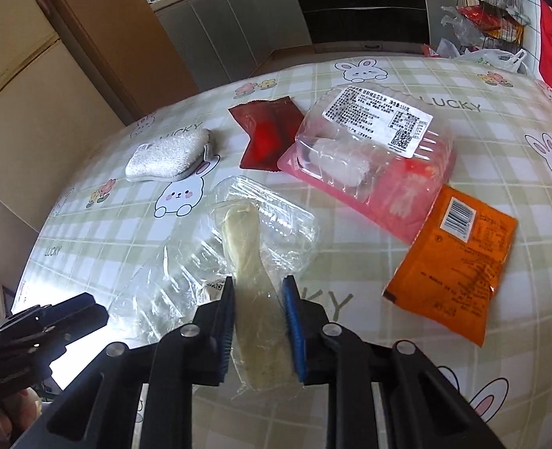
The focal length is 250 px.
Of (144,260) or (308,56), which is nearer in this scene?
(144,260)

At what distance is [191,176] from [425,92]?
32.5 centimetres

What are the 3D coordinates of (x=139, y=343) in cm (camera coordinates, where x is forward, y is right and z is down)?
(17.5, -12.0, 10.7)

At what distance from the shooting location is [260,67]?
1.499 meters

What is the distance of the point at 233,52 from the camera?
3.942 feet

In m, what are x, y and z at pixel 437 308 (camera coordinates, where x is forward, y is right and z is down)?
(0.121, 0.100, 0.051)

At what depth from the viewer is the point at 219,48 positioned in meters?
1.081

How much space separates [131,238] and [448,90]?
459mm

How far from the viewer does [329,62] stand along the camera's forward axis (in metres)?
0.361

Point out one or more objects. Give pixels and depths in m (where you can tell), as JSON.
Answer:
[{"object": "clear tray", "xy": [271, 216]}, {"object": "cream strip", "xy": [255, 307], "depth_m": 0.105}, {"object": "bench", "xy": [379, 268], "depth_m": 0.157}]

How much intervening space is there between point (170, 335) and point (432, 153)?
190 mm

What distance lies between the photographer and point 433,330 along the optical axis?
122mm

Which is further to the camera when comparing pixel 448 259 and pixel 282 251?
pixel 282 251

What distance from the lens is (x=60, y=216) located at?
39.2 cm

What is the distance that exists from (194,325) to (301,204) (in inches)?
5.76

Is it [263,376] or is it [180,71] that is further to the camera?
[180,71]

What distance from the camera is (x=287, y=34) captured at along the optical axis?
4.841 feet

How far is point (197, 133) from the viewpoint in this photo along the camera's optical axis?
0.981 ft
